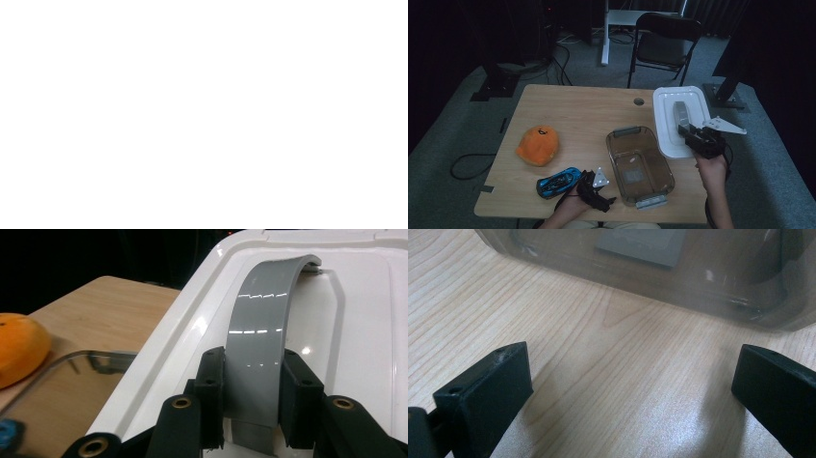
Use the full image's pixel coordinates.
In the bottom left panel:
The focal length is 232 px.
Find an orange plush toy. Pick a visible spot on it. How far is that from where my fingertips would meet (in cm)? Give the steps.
Where the fingertips would meet: at (243, 370), depth: about 11.2 cm
Orange plush toy: at (18, 350), depth: about 37.3 cm
Forward = object depth - fingertip depth = 37.3 - 11.2 = 26.1 cm
Right of the fingertips: about -34.4 cm
Down from the fingertips: about -1.7 cm
Total distance = sqrt(forward^2 + right^2 + down^2) = sqrt(26.1^2 + (-34.4)^2 + (-1.7)^2) = 43.2 cm
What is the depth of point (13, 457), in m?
0.30
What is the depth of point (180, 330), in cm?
17.1
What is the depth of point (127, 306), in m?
0.57
